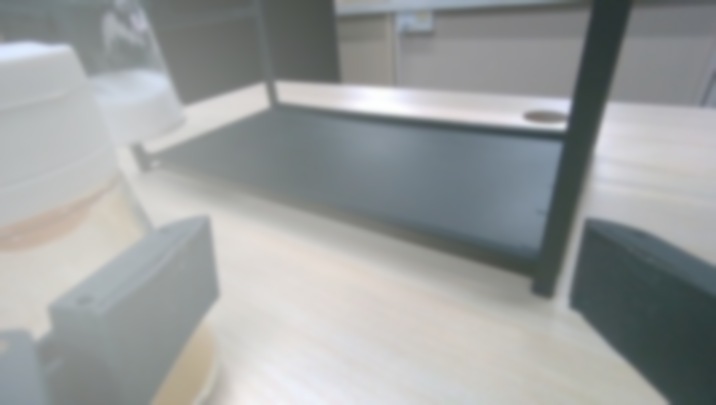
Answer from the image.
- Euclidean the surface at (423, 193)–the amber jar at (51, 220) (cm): 22.1
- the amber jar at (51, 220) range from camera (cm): 8.3
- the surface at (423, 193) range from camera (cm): 27.0
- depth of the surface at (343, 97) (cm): 58.3
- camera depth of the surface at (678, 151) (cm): 33.6
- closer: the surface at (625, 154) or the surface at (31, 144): surface at (31, 144)
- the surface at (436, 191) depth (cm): 27.1
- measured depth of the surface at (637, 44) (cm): 122.0
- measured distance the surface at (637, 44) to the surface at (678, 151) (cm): 119.5
